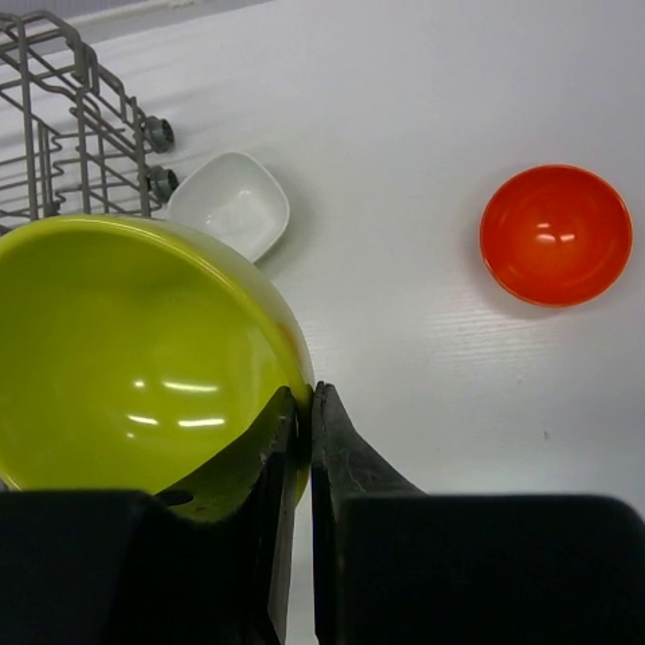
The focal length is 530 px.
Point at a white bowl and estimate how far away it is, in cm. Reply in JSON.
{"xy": [230, 202], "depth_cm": 50.3}
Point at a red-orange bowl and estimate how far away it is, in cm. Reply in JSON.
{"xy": [555, 233], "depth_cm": 43.8}
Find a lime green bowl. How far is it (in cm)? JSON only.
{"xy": [116, 356], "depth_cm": 19.4}
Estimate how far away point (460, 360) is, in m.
0.467
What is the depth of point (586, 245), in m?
0.427
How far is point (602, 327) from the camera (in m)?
0.450
